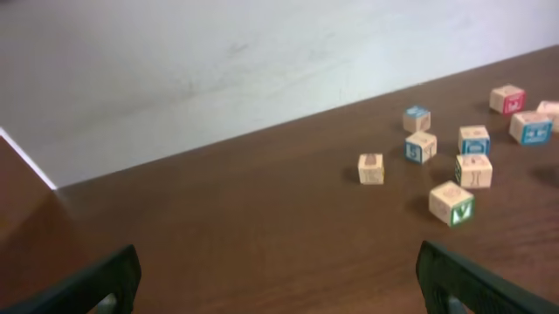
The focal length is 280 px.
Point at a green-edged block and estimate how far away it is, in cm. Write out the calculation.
Position in the image: (452, 203)
Edge pixels: (431, 190), (471, 216)
Apparent size = √((471 − 431)² + (216 − 190)²) = 48 px
Real size ≈ 5.0 cm
Depth = focal length × real size ÷ apparent size = 280 × 5.0 ÷ 48 = 29.2 cm
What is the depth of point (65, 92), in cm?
56.0
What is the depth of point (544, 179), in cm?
32.5
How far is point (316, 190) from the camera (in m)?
0.416
